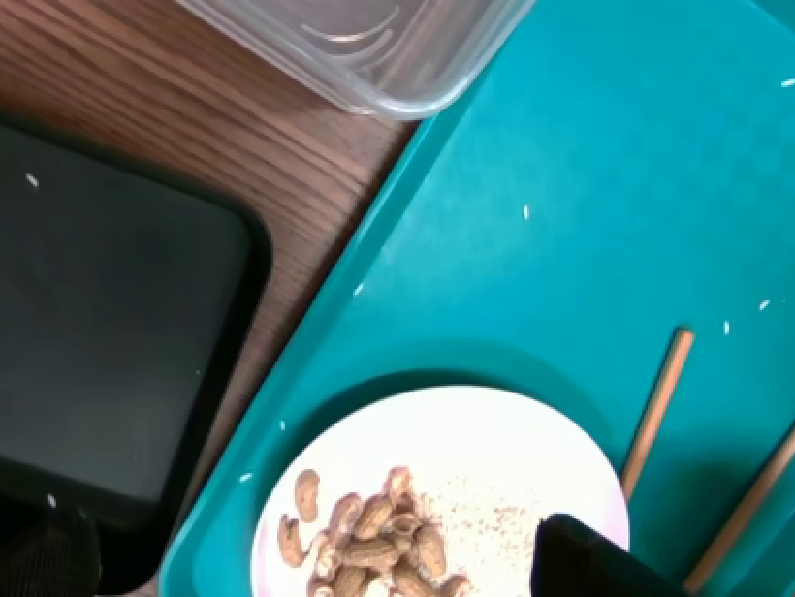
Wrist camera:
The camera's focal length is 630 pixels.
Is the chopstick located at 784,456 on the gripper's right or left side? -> Right.
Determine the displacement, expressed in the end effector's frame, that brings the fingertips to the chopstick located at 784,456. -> 24.4 centimeters to the right, 13.7 centimeters down, 19.0 centimeters forward.
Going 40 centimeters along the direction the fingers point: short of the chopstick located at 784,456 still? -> No.
